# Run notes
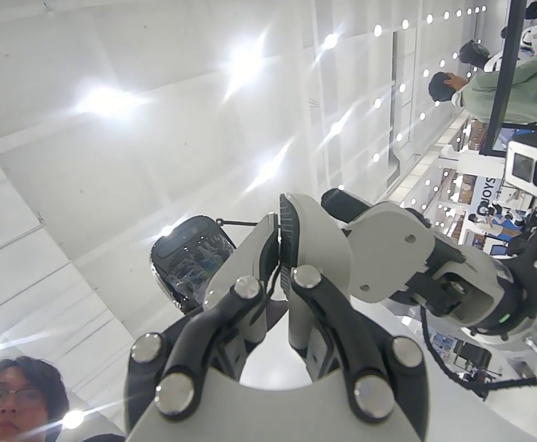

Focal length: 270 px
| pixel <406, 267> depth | 17 centimeters. |
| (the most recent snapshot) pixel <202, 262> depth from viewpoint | 49 centimeters. |
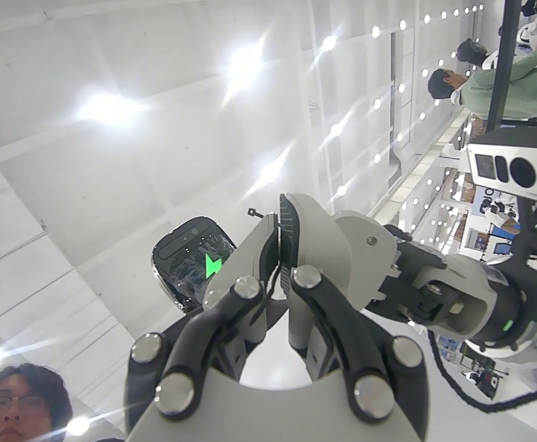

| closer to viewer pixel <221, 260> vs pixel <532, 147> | Pixel <532, 147>. |
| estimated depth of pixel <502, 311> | 17 centimeters. |
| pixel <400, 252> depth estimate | 16 centimeters. |
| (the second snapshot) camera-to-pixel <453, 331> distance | 16 centimeters. |
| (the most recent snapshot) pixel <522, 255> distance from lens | 18 centimeters. |
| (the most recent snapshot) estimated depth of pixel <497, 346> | 18 centimeters. |
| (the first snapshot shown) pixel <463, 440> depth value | 31 centimeters. |
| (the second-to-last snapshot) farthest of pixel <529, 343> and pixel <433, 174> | Pixel <433, 174>. |
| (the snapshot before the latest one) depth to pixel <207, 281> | 48 centimeters. |
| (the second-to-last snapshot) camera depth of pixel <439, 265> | 17 centimeters. |
